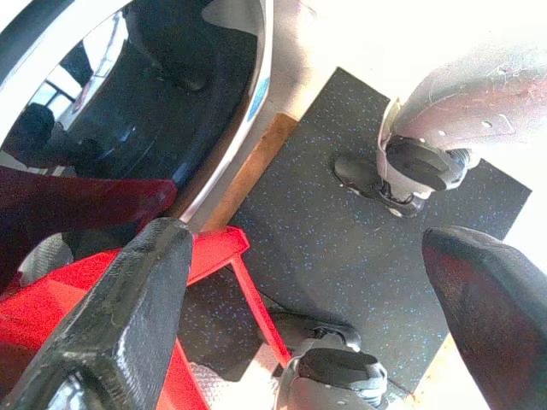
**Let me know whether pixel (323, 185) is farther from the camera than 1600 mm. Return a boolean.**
False

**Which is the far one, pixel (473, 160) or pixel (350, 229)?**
From the camera's viewpoint, the farther of pixel (473, 160) and pixel (350, 229) is pixel (350, 229).

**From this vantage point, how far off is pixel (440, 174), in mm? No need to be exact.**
From the viewpoint of this photo, pixel (440, 174) is 334 mm away.

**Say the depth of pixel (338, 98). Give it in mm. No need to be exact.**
The camera is separated from pixel (338, 98) by 722 mm.

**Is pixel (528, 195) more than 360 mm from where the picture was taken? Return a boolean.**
True

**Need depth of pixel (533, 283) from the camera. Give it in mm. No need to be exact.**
The estimated depth of pixel (533, 283) from the camera is 66 mm.

